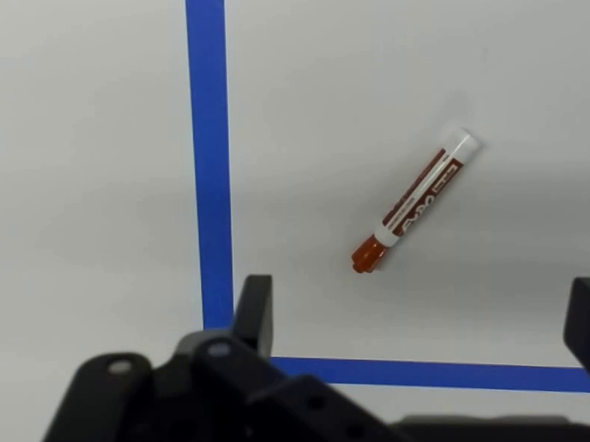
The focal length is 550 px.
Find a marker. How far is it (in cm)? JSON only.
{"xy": [424, 190], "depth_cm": 36.4}
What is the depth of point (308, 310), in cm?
41.7
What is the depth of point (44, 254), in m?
0.405
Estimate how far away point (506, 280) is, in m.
0.404
